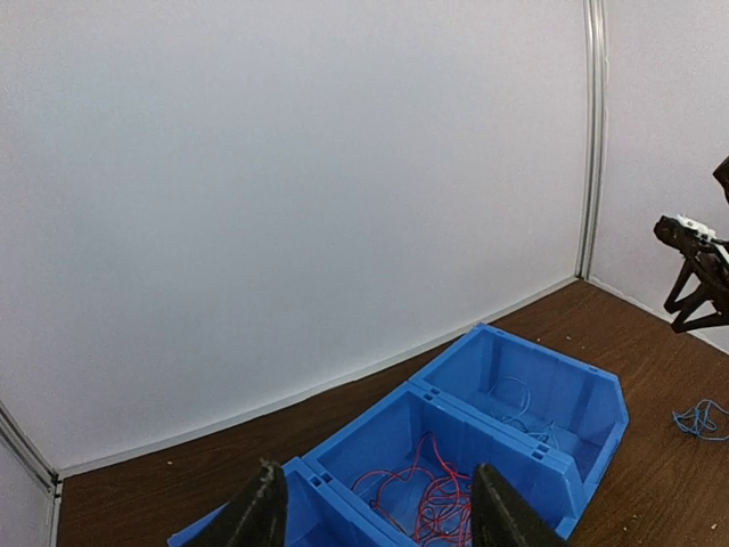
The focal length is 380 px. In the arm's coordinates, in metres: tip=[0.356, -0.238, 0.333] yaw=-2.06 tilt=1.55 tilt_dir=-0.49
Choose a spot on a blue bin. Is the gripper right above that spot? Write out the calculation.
Blue bin: at (545, 398)
Where the gripper would land: below the image
Error right in the image ≈ 0.199 m
Error up in the image ≈ 0.293 m
Image right, in the arm's axes = (cos(yaw), sin(yaw)) = (cos(-2.06), sin(-2.06)) = (-0.470, -0.883)
Image up, in the arm's axes = (-sin(yaw), cos(yaw)) = (0.883, -0.470)
Move = error right * image right + error up * image up = 0.199 * (-0.470, -0.883) + 0.293 * (0.883, -0.470) = (0.165, -0.313) m
Goal = tip + move = (0.356, -0.238) + (0.165, -0.313) = (0.521, -0.551) m
Distance to move = sqrt(0.165^2 + (-0.313)^2) = 0.354 m
Lined up (within 0.02 m)? 0.354 >= 0.02, so no
